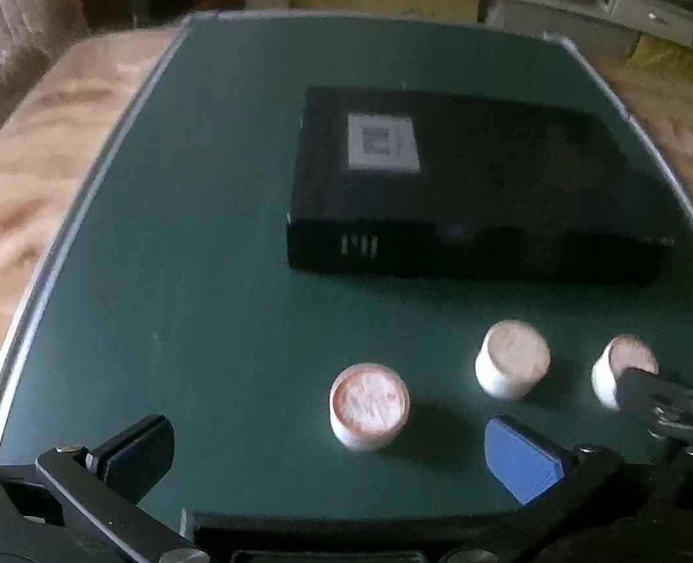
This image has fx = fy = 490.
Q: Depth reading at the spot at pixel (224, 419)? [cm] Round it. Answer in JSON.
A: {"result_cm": 25}
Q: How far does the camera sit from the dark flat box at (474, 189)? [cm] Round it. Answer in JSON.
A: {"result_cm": 31}
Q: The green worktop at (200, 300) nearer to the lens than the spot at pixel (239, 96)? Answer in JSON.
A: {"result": true}
